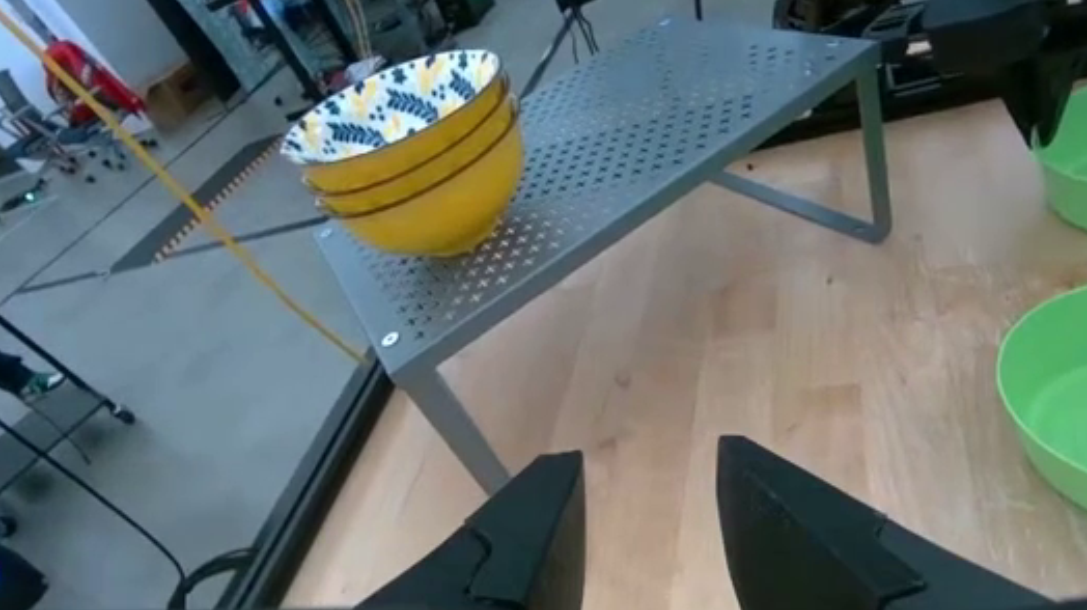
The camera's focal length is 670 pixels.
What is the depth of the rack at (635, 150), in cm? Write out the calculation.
Real size ≈ 30.9 cm
Opposite edges: (386, 371), (878, 54)
Size in pixels = √((878 - 386)² + (371 - 54)²) = 585 px
Depth = focal length × real size / size in pixels = 670 × 30.9 / 585 = 35.4 cm
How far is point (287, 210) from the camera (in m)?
3.255
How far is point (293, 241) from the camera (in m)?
2.930
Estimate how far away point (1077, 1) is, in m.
0.335
